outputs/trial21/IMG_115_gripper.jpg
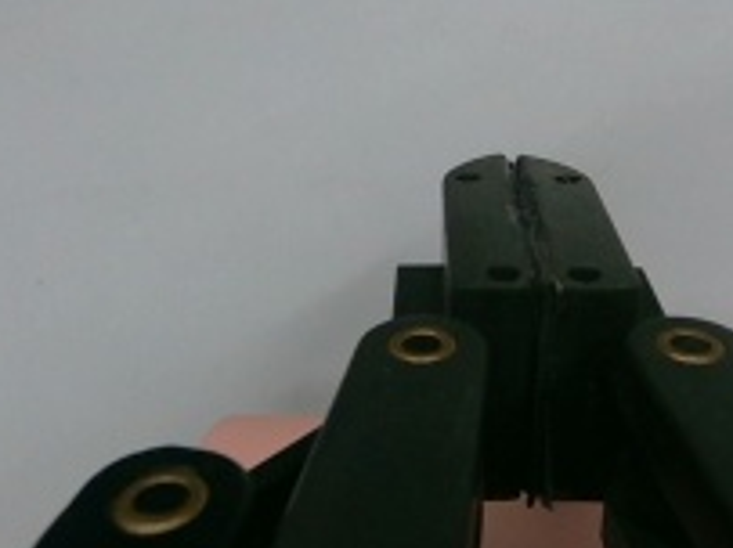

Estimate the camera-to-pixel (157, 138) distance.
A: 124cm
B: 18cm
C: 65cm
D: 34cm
B
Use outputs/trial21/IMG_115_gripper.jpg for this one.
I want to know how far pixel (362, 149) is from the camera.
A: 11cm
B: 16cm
B
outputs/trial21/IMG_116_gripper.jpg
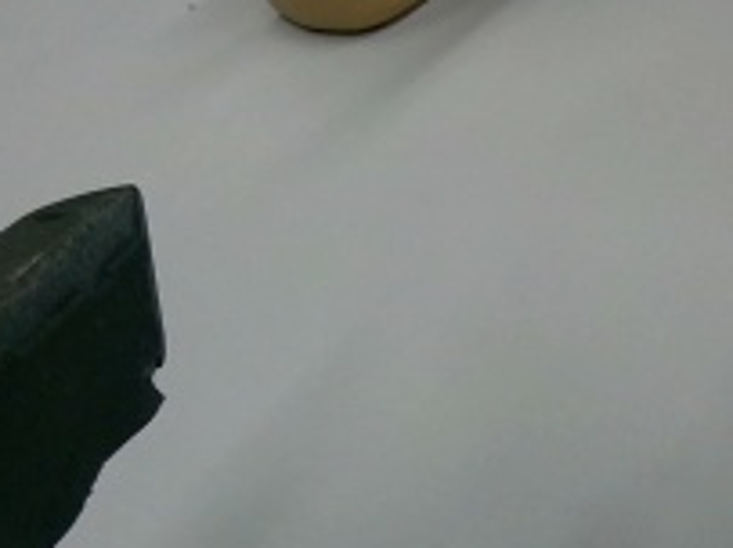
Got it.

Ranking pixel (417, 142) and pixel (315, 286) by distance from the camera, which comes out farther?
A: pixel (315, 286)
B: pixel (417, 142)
B
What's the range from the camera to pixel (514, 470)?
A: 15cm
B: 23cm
A
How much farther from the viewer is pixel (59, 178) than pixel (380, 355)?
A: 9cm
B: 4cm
A
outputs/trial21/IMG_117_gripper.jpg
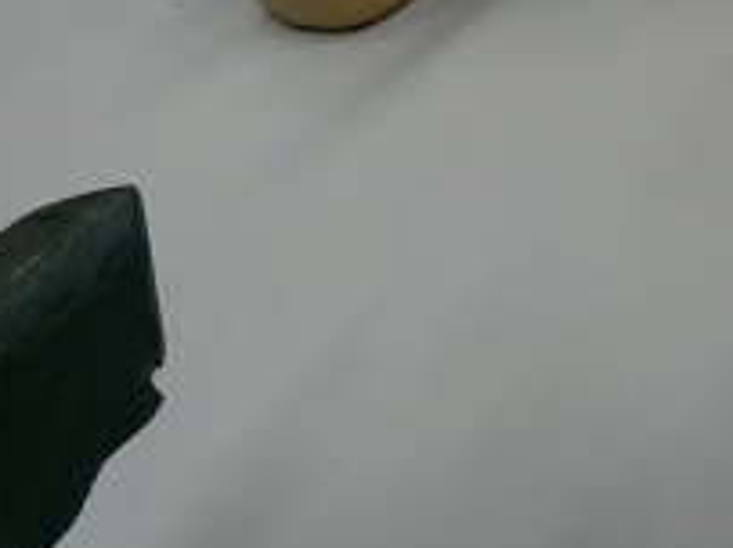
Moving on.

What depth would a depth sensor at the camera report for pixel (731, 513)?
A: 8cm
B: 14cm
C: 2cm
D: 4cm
B
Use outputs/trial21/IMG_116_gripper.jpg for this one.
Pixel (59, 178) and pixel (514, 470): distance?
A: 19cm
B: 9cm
A
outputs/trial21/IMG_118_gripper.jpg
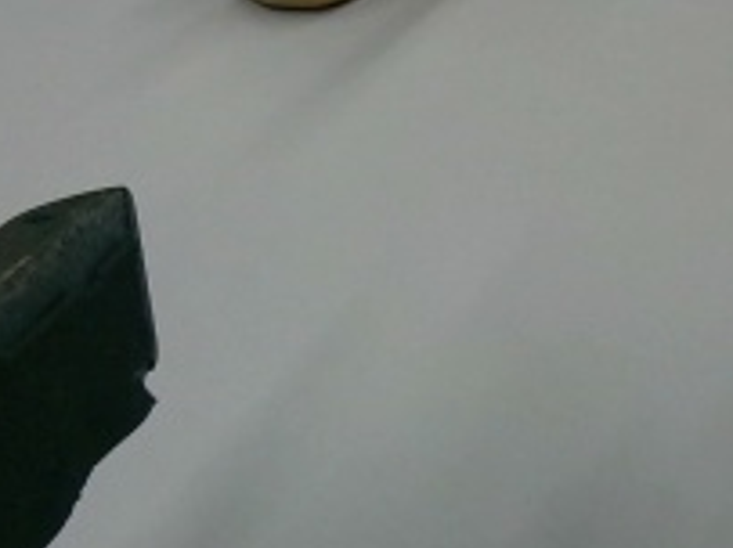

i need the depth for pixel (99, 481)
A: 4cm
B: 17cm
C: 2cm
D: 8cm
B
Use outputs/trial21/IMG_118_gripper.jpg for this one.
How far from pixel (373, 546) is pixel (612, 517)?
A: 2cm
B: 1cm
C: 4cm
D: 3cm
C
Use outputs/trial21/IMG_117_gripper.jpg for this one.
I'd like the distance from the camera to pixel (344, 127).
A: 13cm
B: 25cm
B
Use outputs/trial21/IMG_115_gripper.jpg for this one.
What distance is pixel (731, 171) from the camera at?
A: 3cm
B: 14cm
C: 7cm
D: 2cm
B
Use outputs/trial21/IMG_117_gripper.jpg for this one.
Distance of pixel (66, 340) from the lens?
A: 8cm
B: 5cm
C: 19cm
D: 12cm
A
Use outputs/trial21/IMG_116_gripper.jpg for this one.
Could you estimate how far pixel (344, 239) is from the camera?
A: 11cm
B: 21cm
B
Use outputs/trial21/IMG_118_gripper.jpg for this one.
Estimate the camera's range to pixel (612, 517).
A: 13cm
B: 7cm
A
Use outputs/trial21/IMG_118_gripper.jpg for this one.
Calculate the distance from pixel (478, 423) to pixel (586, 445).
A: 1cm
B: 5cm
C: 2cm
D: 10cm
C
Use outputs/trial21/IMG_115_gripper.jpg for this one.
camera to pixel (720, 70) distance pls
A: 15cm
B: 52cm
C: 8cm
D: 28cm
A
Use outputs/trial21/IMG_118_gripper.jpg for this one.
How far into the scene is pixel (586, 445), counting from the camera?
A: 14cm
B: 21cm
A
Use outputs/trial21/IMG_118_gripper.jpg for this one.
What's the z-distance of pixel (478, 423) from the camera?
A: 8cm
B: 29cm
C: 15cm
C
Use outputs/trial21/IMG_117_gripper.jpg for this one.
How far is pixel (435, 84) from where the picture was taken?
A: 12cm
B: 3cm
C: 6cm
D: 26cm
D
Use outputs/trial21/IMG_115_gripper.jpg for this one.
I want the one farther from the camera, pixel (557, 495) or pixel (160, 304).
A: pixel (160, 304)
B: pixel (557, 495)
A
